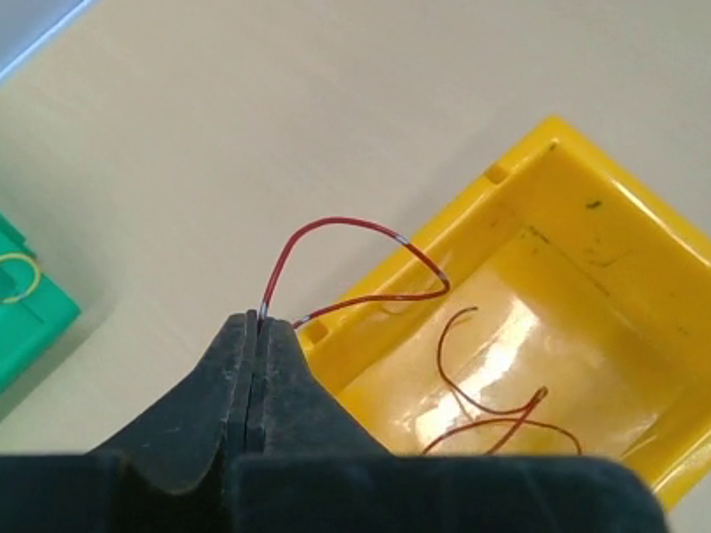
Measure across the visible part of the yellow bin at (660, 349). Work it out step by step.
Real size ≈ 11.8 cm
Edge pixels: (415, 236), (709, 468)
Apparent size = √((709 - 415)² + (468 - 236)²) = 375 px
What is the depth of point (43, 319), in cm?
30.0
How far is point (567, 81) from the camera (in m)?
0.350
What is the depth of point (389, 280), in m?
0.244
